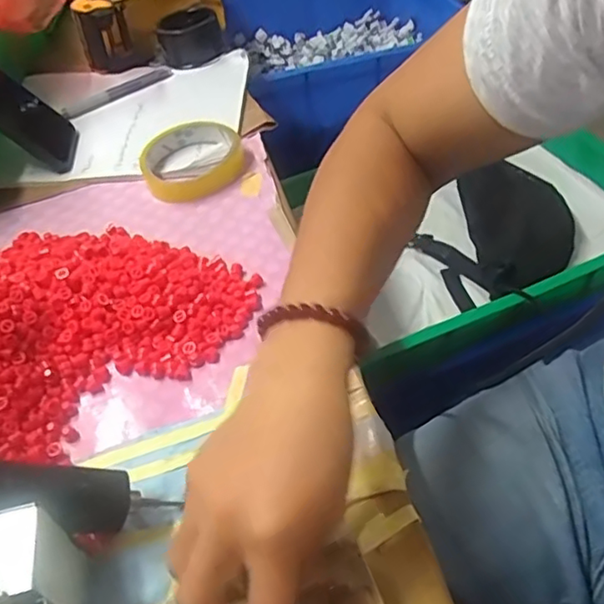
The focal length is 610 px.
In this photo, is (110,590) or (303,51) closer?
(110,590)

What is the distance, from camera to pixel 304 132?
1051mm

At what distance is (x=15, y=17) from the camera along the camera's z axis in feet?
2.11

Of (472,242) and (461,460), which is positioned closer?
(461,460)

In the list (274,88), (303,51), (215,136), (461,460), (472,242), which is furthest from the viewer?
(303,51)

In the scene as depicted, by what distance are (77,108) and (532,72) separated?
539mm

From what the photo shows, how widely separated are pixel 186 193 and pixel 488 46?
32.2 cm

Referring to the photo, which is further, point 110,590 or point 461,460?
point 461,460

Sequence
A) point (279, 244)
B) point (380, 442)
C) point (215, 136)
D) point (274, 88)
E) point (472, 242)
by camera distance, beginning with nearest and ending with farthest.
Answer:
point (380, 442) < point (279, 244) < point (215, 136) < point (472, 242) < point (274, 88)

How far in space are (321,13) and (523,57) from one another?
1.30 meters

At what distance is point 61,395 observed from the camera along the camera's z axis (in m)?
0.41

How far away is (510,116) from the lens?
12.10 inches

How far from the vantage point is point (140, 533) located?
34.4 cm

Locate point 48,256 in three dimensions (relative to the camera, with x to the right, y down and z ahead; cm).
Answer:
(-20.0, -3.6, 48.3)

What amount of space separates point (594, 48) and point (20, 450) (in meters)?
0.38

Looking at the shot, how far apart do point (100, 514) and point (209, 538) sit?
9.6 cm

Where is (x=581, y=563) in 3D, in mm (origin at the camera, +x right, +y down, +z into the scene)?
(183, 171, 399)

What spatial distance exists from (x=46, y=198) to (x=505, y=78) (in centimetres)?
45.2

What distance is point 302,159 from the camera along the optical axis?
104.8 cm

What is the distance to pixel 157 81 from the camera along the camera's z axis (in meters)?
0.70

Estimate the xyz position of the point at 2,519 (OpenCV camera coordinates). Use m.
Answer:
(-0.139, 0.101, 0.284)

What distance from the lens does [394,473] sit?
0.36 metres

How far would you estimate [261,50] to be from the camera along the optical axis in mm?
1358
